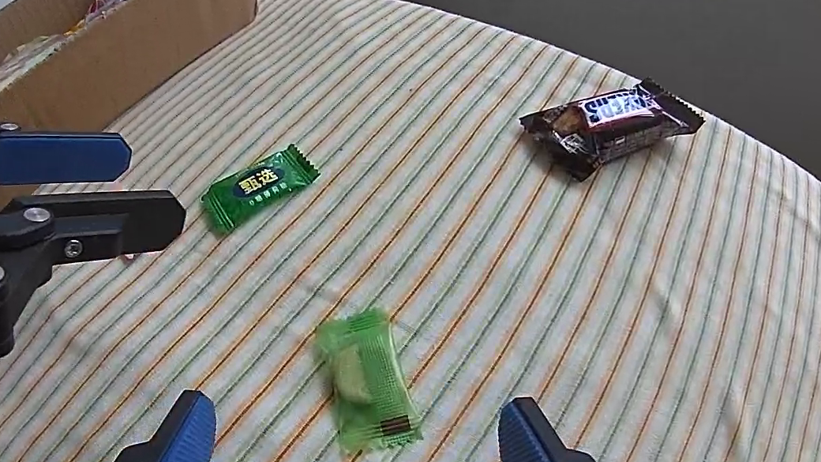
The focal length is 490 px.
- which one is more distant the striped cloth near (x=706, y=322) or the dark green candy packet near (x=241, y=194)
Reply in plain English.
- When the striped cloth near (x=706, y=322) and the dark green candy packet near (x=241, y=194) are compared by camera distance, the farther is the dark green candy packet.
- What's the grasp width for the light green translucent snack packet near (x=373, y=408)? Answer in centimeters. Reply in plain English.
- The real-world width of the light green translucent snack packet near (x=373, y=408) is close to 2.2 centimeters.
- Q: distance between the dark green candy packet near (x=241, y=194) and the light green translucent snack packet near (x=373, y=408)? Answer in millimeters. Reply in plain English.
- The segment joining the dark green candy packet near (x=241, y=194) and the light green translucent snack packet near (x=373, y=408) has a length of 103 millimeters.
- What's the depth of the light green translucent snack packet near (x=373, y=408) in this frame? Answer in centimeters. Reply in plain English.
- In this image, the depth of the light green translucent snack packet near (x=373, y=408) is roughly 14.6 centimeters.
